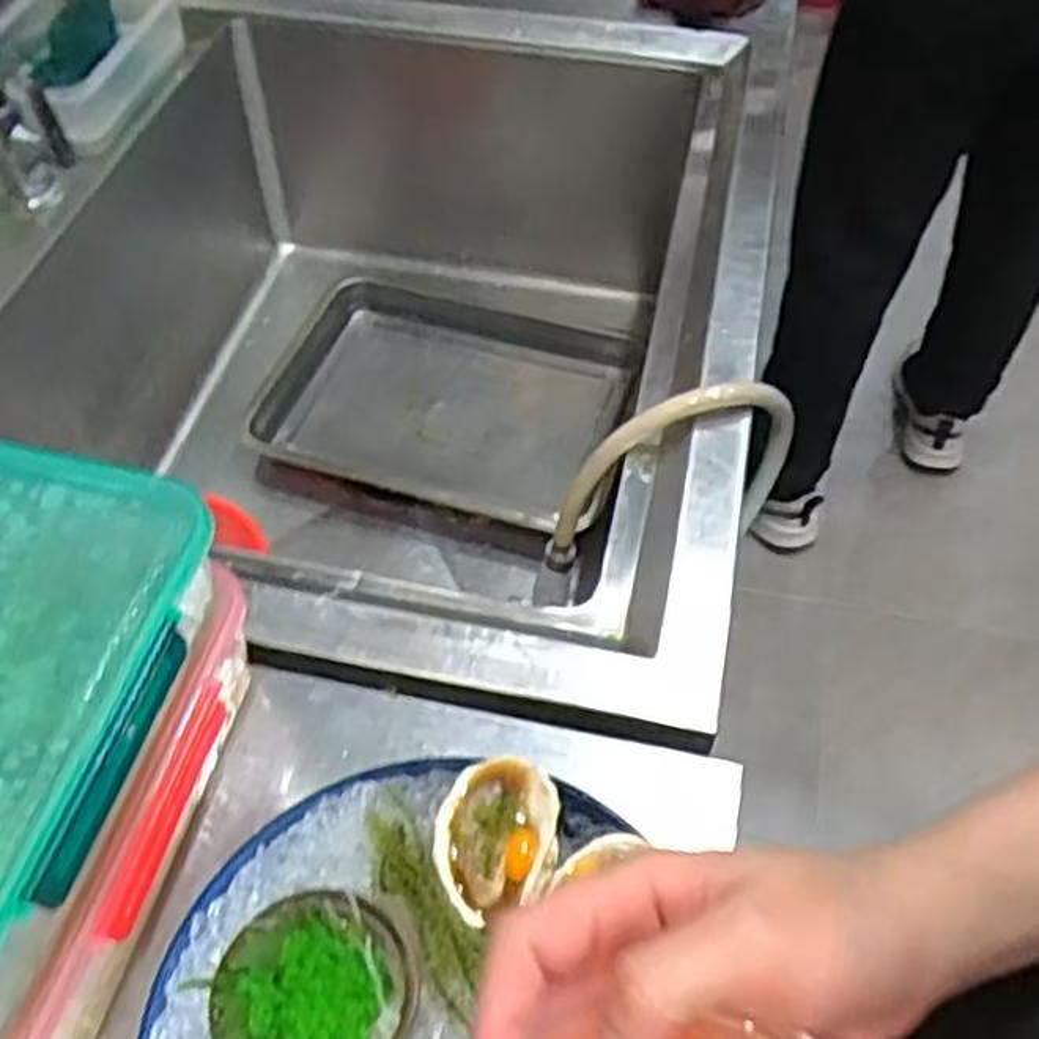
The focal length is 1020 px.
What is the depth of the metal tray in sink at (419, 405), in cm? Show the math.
Endpoints: (290, 353), (606, 434)
Real size: about 35.8 cm
Size in the image = sqrt((606 - 290)^2 + (434 - 353)^2) = 326 px
Distance from the camera = focal length * real size / size in the image = 1020 * 35.8 / 326 = 112.0 cm
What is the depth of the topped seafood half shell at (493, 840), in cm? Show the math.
Endpoints: (484, 759), (484, 928)
Real size: about 7.6 cm
Size in the image = 928 - 759 = 169 px
Distance from the camera = focal length * real size / size in the image = 1020 * 7.6 / 169 = 45.9 cm
